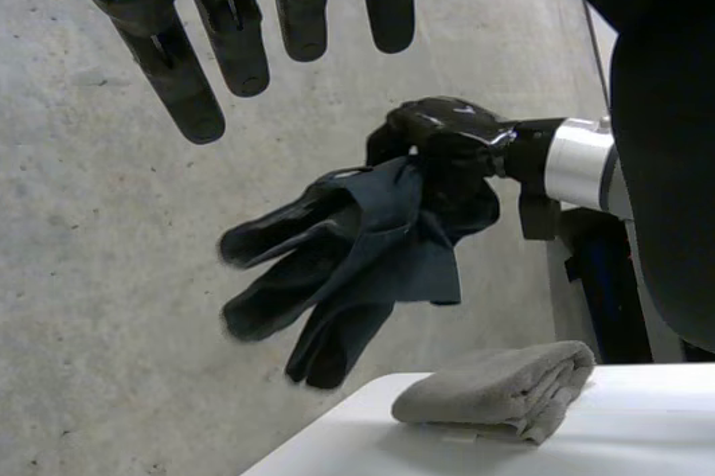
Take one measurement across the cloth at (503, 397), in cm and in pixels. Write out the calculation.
Actual span ~ 25.0 cm
Edge pixels: (392, 411), (580, 388)
Apparent span = sqrt((580 - 392)**2 + (411 - 388)**2) = 189 px
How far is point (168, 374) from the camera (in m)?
0.693
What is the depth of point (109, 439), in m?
0.625
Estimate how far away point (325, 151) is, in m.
0.987
